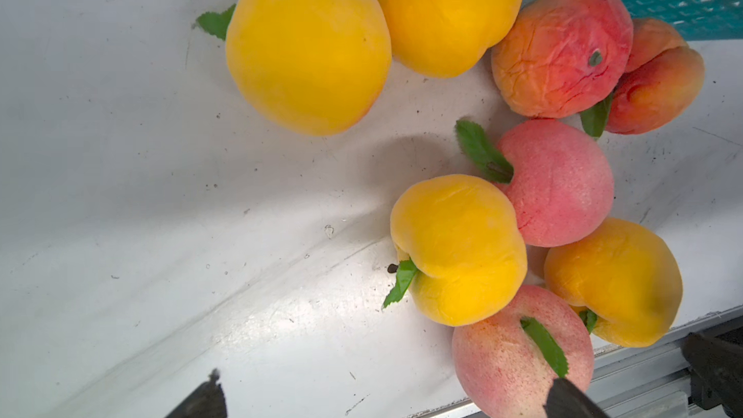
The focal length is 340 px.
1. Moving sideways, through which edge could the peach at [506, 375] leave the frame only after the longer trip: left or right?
left
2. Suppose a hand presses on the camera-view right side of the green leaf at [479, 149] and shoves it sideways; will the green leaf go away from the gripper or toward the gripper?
toward the gripper
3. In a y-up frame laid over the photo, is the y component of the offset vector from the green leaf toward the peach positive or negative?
negative
